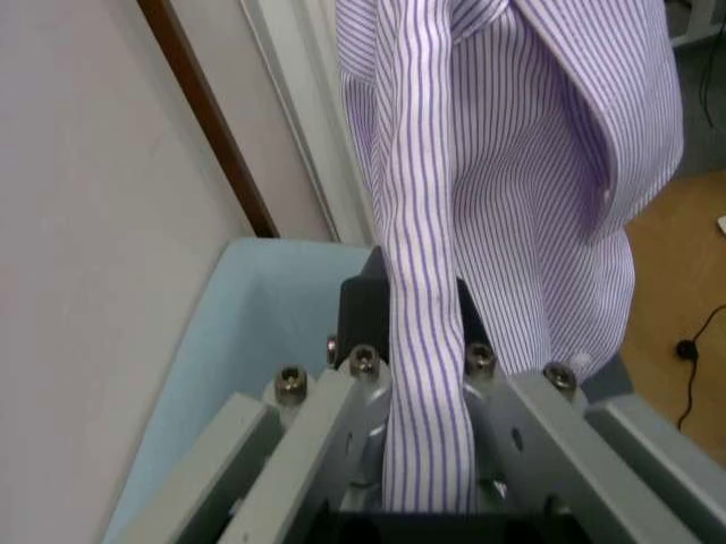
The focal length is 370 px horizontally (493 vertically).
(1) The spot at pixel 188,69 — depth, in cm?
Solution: 64.5 centimeters
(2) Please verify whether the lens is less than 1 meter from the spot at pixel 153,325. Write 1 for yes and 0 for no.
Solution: 1
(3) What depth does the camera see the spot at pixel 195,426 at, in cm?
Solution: 56.0 centimeters
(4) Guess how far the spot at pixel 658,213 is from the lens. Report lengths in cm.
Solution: 125.9 centimeters
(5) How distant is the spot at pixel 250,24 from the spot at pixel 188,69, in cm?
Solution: 38.9 centimeters
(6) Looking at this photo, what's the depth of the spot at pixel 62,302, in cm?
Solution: 46.3 centimeters
